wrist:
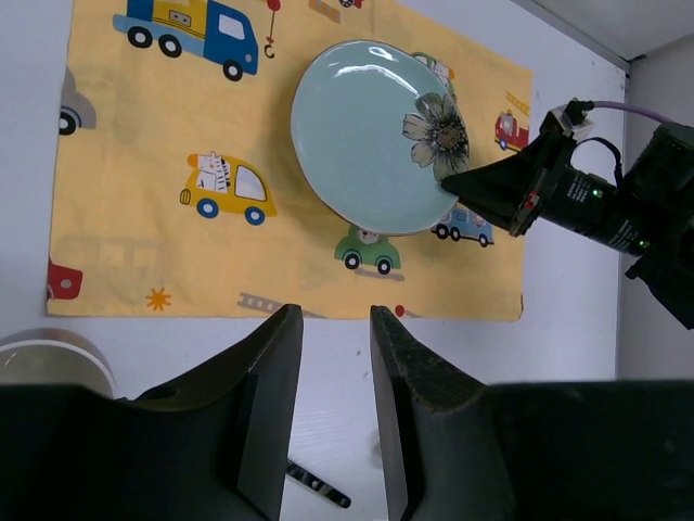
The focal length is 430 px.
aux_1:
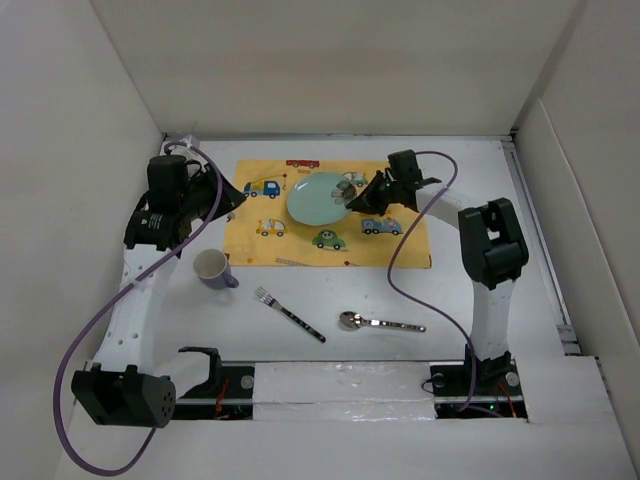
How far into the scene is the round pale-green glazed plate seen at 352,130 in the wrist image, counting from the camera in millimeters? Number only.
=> 425
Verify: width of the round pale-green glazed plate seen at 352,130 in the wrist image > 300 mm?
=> no
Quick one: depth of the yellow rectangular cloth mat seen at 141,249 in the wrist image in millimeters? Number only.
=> 347
